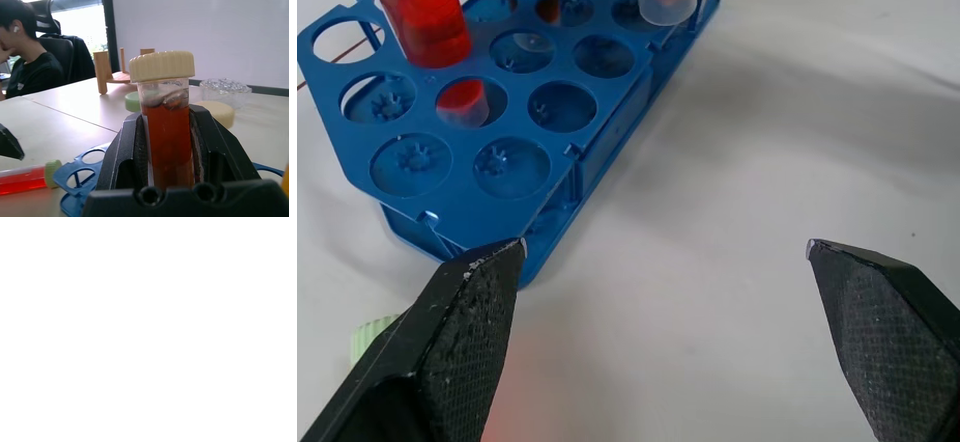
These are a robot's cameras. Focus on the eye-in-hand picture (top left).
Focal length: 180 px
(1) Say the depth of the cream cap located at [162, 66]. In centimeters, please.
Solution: 7.6 cm.
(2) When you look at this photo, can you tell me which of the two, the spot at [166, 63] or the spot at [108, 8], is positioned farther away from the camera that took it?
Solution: The spot at [108, 8].
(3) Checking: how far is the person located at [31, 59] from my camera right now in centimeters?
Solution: 94.8 cm.
